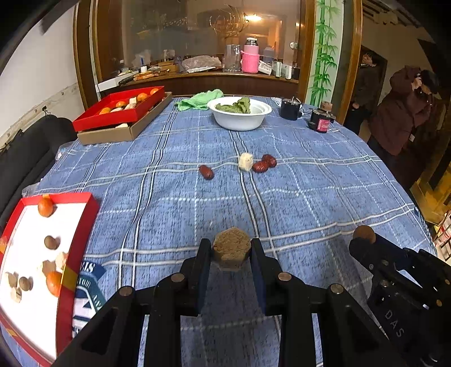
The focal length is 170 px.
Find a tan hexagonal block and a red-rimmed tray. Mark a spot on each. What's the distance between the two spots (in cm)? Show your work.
Tan hexagonal block: at (232, 246), depth ≈ 11.0 cm
Red-rimmed tray: at (84, 214), depth ≈ 17.8 cm
Offset in the image plane ≈ 19.7 cm
Depth offset = 17.8 - 11.0 = 6.8 cm
Distance = √(offset in the image plane² + depth offset²) = √(19.7² + 6.8²) = 20.8 cm
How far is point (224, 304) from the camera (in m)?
0.14
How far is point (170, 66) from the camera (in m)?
0.74
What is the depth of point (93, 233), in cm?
18.5
